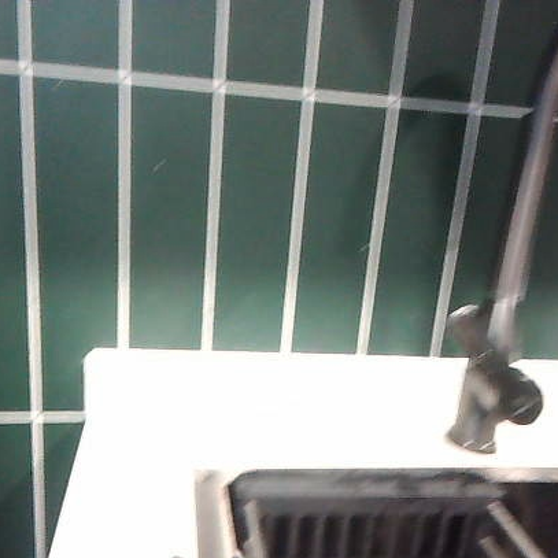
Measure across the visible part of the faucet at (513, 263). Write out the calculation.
Actual span ≈ 32.1 cm
Opposite edges: (479, 452), (548, 70)
Span in the image = sqrt((548 - 479)^2 + (452 - 70)^2) = 388 px
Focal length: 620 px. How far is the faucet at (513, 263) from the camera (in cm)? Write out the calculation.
Depth = focal length * actual span / span in the image = 620 * 32.1 / 388 = 51.3 cm
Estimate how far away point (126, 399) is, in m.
0.584
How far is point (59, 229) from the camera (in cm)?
53.7
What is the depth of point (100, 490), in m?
0.459
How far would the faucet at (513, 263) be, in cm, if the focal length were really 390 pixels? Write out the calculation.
Depth = focal length * actual span / span in the image = 390 * 32.1 / 388 = 32.3 cm
